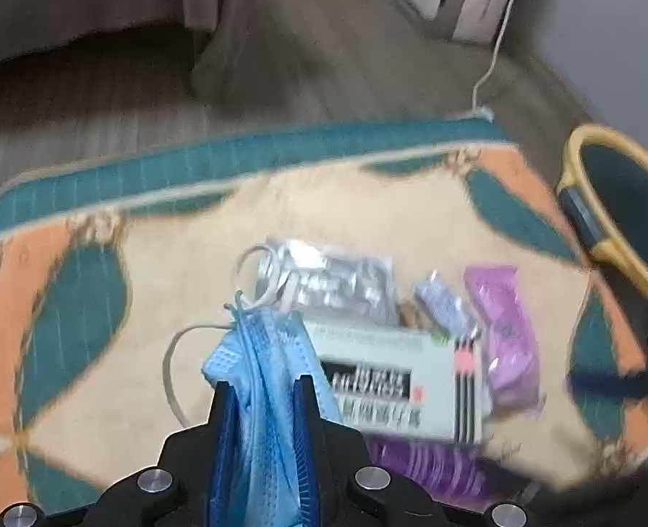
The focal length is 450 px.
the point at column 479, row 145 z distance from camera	42 cm.
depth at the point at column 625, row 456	27 cm.
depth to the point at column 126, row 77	77 cm.
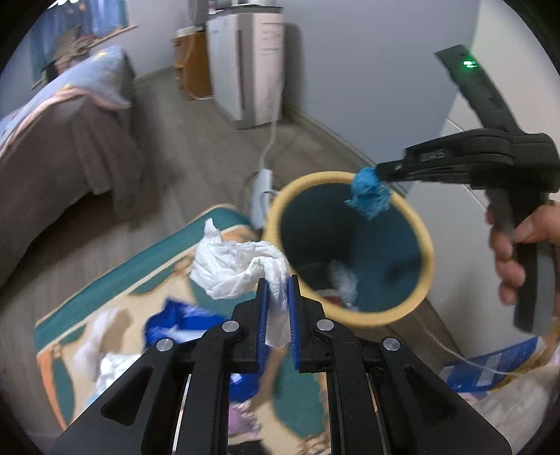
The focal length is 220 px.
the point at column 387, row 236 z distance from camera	38 cm.
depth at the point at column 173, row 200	67 cm.
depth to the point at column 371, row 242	42 cm.
